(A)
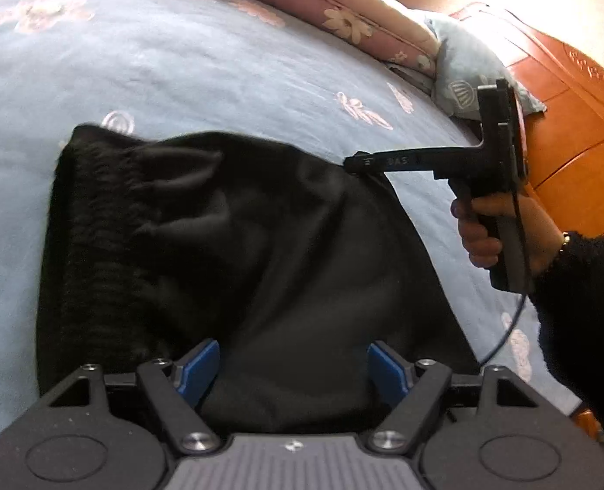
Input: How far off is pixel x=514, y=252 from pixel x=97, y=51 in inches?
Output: 17.7 inches
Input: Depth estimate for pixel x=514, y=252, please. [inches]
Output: 9.4 inches
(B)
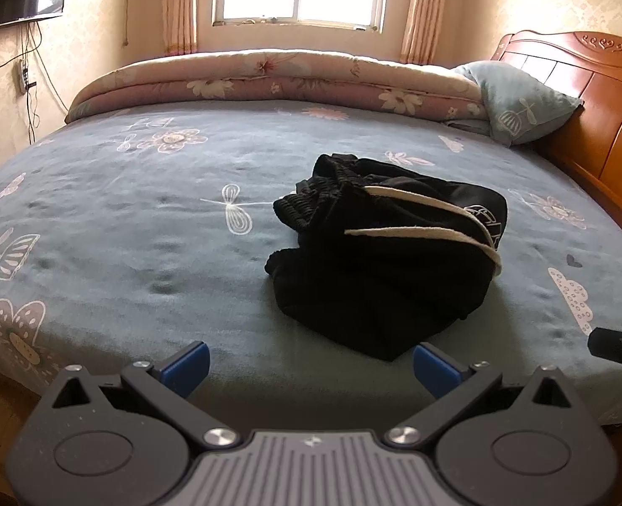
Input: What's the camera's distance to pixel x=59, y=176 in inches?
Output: 19.4 inches
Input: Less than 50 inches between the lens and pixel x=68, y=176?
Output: Yes
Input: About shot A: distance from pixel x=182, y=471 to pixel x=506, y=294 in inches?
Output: 19.6 inches
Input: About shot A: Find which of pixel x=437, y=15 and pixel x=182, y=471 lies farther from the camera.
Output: Pixel x=437, y=15
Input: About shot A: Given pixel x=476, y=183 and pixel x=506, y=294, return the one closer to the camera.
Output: Pixel x=476, y=183
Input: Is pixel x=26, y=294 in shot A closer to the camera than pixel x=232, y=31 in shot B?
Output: Yes
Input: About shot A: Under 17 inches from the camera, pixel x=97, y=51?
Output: Yes
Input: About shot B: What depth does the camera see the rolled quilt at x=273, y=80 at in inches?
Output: 39.3 inches
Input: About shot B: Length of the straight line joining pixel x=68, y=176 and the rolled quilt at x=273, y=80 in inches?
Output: 30.4 inches
